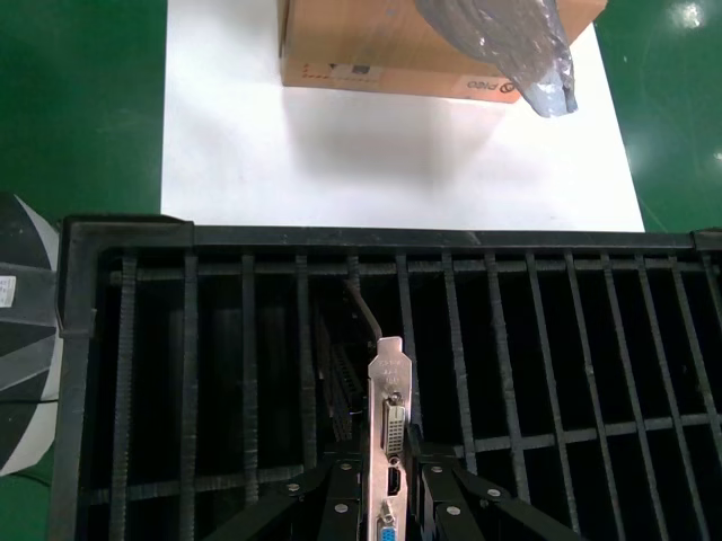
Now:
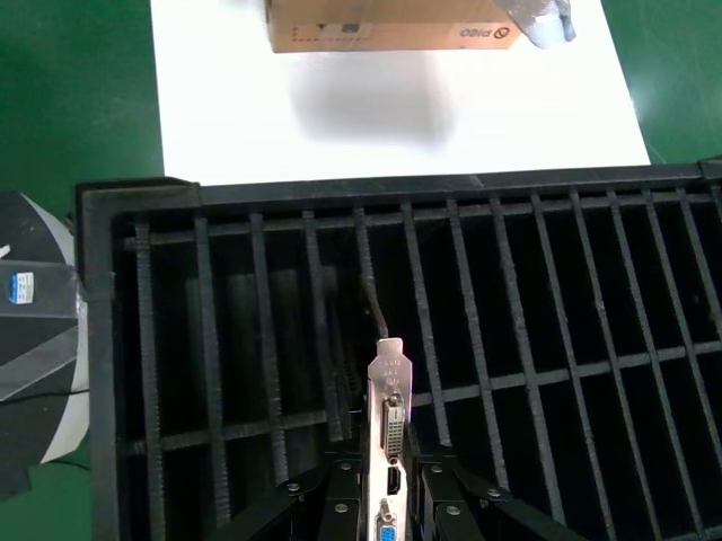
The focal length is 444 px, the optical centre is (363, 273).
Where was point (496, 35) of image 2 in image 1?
[502, 89]
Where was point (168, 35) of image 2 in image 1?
[178, 62]
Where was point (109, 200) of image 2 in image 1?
[99, 233]
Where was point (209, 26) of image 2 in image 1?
[219, 57]
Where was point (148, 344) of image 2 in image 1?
[124, 383]
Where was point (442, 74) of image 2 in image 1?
[447, 122]
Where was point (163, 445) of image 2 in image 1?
[128, 495]
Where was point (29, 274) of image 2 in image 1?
[12, 278]
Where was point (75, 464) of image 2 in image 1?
[34, 479]
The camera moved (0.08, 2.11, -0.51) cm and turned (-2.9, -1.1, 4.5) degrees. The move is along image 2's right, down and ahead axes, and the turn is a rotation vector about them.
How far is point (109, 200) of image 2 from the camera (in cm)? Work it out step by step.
In image 1: (99, 233)
Lens distortion: small
Corrected for the turn = (99, 233) rotated by (2.9, 1.1, -4.5) degrees = (106, 231)
Disparity in y = 231 - 200 = 31 px
Pixels from centre = 231 - 273 = -42 px
Depth = (focal length × move down - pixels from centre × move ahead) / disparity = (444 × 2.11 - (-42) × (-0.51)) / 31 = (936.84 - 21.42) / 31 = 915.42 / 31 = 29.5 cm
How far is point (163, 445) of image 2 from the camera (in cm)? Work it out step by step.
In image 1: (128, 495)
Lens distortion: small
Corrected for the turn = (128, 495) rotated by (2.9, 1.1, -4.5) degrees = (161, 482)
Disparity in y = 482 - 445 = 37 px
Pixels from centre = 482 - 273 = 209 px
Depth = (focal length × move down - pixels from centre × move ahead) / disparity = (444 × 2.11 - 209 × (-0.51)) / 37 = (936.84 - (-106.59)) / 37 = 1043.43 / 37 = 28.2 cm
